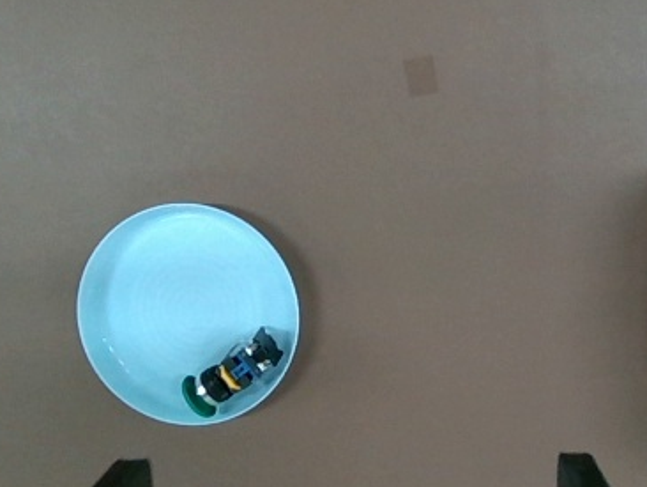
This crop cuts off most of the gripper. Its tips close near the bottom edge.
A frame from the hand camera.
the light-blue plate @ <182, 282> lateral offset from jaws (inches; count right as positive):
-6.9
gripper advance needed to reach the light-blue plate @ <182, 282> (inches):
16.0
